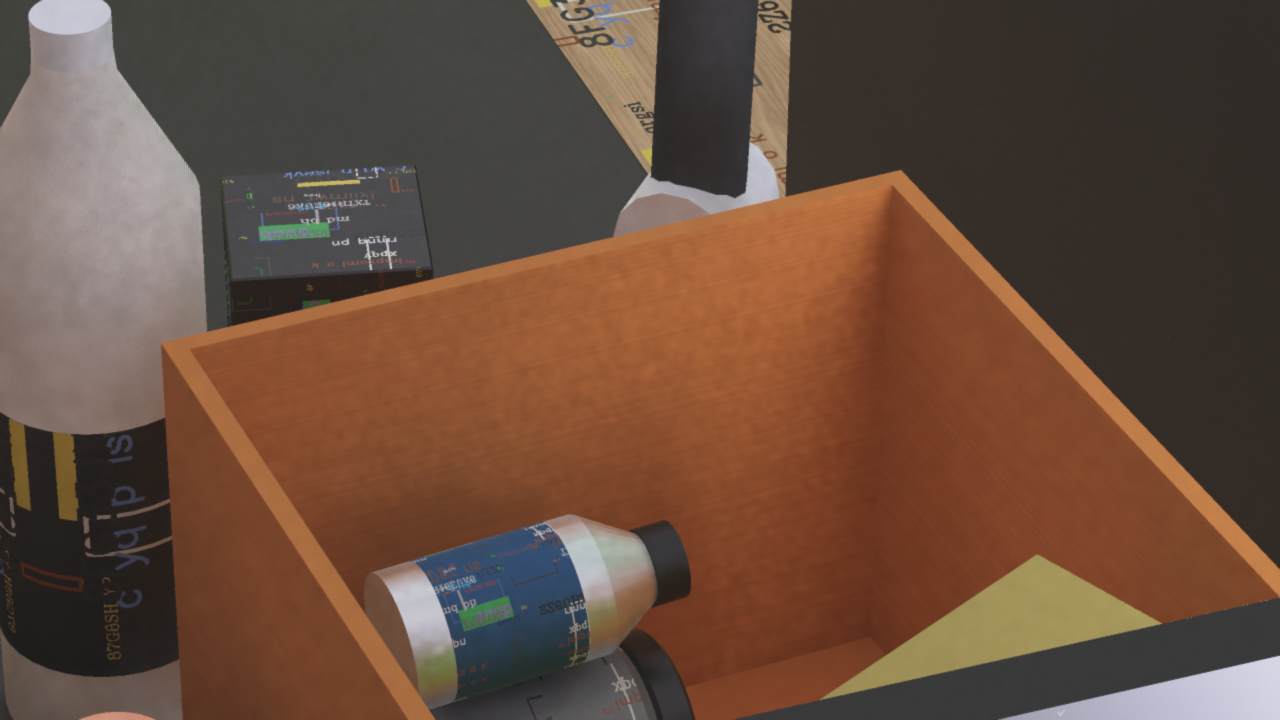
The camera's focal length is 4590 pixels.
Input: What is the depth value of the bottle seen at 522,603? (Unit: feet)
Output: 5.4 feet
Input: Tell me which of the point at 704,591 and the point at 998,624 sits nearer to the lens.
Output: the point at 998,624
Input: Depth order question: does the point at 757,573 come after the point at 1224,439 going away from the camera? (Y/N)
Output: N
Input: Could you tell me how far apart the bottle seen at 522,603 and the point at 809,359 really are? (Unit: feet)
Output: 0.6 feet
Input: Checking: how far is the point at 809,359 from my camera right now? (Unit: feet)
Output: 5.9 feet
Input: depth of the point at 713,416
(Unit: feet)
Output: 5.8 feet
